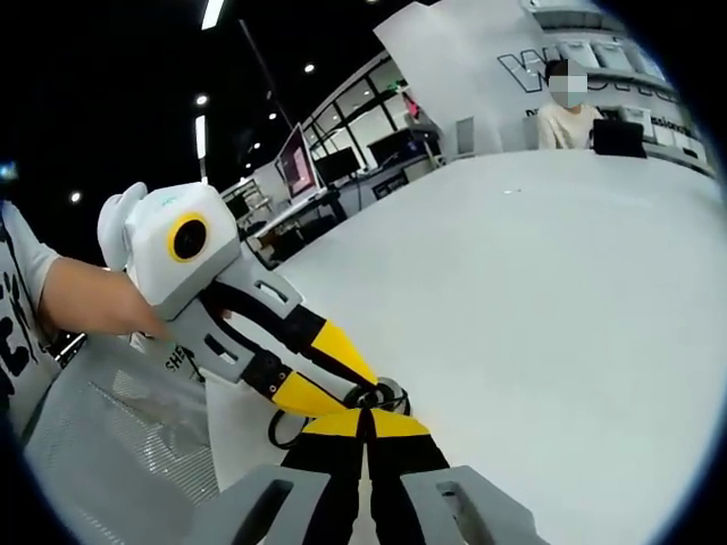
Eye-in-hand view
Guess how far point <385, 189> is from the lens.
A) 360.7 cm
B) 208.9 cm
B)
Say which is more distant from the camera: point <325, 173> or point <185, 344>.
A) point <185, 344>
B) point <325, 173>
B)
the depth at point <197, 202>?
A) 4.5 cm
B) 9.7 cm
B)
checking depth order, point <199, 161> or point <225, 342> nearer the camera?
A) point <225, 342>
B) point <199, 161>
A)
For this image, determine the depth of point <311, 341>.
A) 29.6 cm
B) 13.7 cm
B)
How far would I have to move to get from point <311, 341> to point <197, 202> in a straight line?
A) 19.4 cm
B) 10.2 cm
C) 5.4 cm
B)
